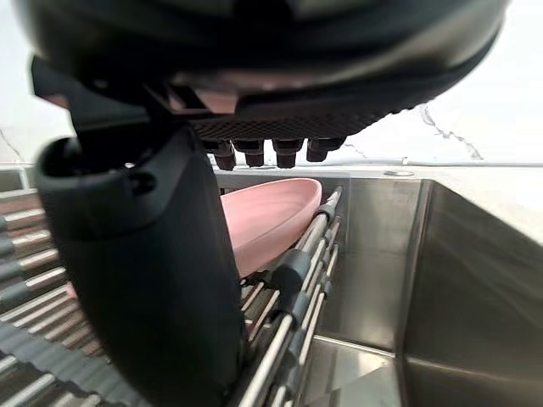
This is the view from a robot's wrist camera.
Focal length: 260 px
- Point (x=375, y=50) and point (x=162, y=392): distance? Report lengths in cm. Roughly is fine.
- Around 8 centimeters.
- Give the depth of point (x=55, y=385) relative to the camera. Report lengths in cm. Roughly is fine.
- Around 11 centimeters.
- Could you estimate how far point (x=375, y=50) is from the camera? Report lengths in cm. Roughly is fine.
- Around 5 centimeters.
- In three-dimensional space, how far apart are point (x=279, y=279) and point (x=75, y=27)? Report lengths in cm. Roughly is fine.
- Around 9 centimeters.
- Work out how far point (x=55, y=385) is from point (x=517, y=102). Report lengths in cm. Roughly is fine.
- Around 48 centimeters.
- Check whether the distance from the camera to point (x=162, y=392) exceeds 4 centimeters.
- Yes.
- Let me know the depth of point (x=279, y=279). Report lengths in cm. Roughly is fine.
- Around 10 centimeters.
